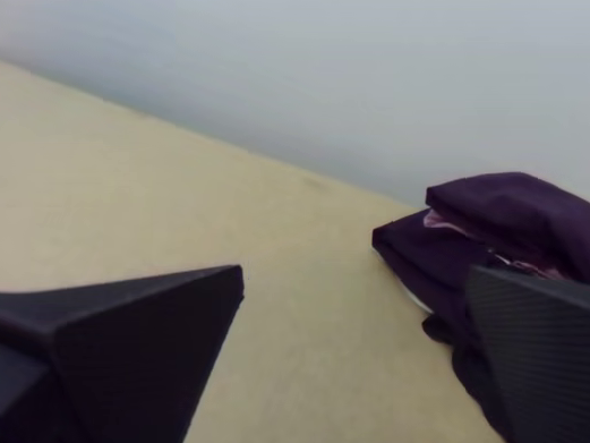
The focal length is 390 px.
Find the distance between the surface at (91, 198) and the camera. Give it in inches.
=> It's roughly 13.6 inches from the lens.
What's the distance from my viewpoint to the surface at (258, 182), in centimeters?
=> It's about 48.5 centimeters away.
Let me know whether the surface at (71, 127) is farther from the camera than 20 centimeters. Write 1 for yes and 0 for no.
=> 1
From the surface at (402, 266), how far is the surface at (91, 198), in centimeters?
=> They're about 30.2 centimeters apart.
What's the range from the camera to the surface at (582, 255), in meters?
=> Estimated at 0.214 meters.
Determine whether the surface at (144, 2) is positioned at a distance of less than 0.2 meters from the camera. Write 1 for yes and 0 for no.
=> 0
